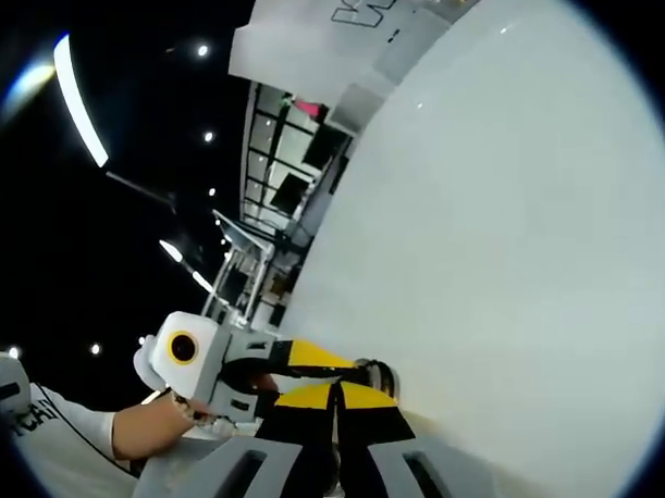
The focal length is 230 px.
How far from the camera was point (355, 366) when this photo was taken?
13.1 centimetres

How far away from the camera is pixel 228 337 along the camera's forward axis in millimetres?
183

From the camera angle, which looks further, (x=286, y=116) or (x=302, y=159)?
(x=302, y=159)

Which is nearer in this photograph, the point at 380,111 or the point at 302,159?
the point at 380,111

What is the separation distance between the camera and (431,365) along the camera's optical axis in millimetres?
104

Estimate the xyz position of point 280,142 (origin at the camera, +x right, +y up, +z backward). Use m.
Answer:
(-0.896, 1.848, -3.619)

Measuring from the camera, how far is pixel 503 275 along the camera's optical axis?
3.52 inches

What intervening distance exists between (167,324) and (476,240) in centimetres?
22.7

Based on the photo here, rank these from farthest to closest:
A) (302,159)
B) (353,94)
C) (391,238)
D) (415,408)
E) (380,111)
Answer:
(302,159), (353,94), (380,111), (391,238), (415,408)

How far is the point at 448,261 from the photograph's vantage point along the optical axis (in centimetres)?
13.4

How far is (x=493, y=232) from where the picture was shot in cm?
10.7

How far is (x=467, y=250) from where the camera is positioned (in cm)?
12.2

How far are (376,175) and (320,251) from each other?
22.7cm

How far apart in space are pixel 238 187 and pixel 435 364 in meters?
5.024

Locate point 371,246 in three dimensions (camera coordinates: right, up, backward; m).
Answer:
(0.046, 0.003, -0.269)

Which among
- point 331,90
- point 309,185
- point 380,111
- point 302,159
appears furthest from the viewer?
point 302,159

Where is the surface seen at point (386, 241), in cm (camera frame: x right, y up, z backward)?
(5.6, 0.8, -23.5)

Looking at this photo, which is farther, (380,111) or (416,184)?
(380,111)

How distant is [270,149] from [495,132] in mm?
4218

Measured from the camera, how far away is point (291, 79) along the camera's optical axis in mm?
1905

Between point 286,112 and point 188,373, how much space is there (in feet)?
12.240

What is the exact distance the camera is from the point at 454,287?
119 millimetres

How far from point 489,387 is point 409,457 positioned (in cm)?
5.0
